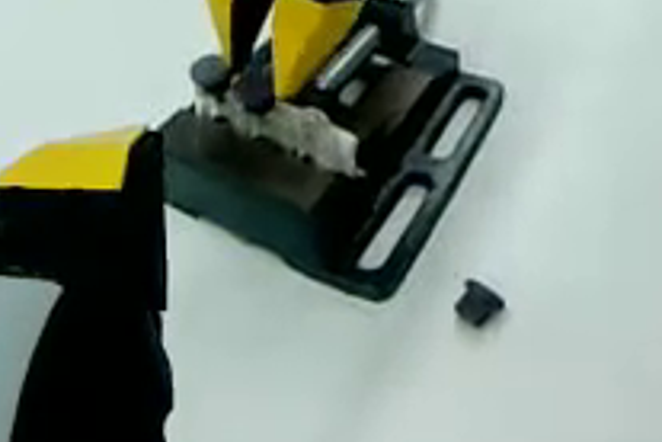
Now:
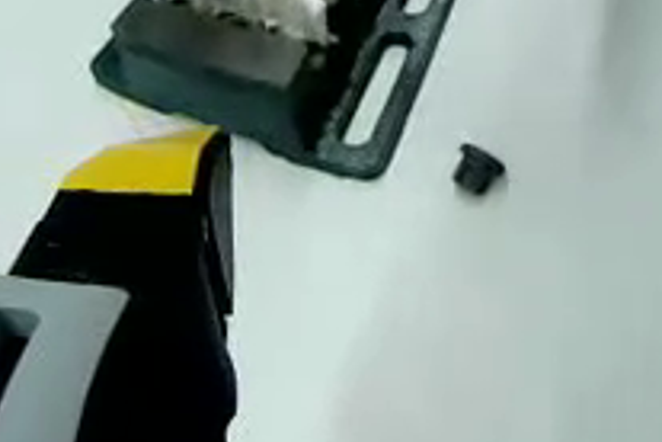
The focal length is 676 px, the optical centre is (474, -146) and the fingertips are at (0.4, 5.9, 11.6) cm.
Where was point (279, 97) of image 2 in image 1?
[303, 218]
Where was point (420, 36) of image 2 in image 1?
[442, 179]
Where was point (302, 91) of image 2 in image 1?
[324, 215]
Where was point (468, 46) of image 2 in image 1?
[485, 193]
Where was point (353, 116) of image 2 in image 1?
[369, 243]
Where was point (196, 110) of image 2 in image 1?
[225, 219]
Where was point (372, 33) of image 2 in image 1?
[397, 171]
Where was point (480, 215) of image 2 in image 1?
[482, 344]
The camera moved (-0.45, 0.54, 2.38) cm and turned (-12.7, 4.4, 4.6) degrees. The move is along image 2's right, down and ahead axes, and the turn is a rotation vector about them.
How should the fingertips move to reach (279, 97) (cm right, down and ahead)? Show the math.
In image 1: (303, 218)
Lens distortion: too large to triangulate
Estimated depth ~ 20.8 cm
Right of the camera ~ -6.5 cm
Down from the camera ~ 8.1 cm
From the fingertips = (right, down, depth) - fingertips = (-6.5, 8.1, 20.8) - (0.4, 5.9, 11.6) = (-6.9, 2.2, 9.2) cm
Is that point where the fingertips would close? no
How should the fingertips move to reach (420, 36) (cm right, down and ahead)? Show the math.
In image 1: (442, 179)
Lens distortion: too large to triangulate
Estimated depth ~ 27.6 cm
Right of the camera ~ -2.3 cm
Down from the camera ~ 7.7 cm
From the fingertips = (right, down, depth) - fingertips = (-2.3, 7.7, 27.6) - (0.4, 5.9, 11.6) = (-2.7, 1.8, 16.0) cm
Is that point where the fingertips would close? no
